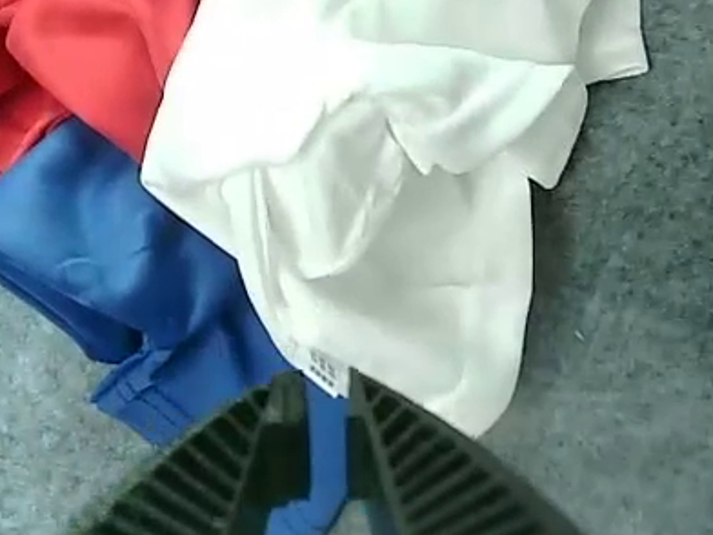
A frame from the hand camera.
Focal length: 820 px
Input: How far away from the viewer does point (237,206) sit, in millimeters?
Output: approximately 208 mm
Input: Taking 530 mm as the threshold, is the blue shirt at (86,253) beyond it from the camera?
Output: nope
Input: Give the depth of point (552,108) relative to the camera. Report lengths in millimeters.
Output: approximately 253 mm
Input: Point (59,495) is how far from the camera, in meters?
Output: approximately 0.313 m
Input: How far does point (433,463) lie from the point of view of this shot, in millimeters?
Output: approximately 107 mm
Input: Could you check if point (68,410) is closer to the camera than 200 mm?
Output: nope
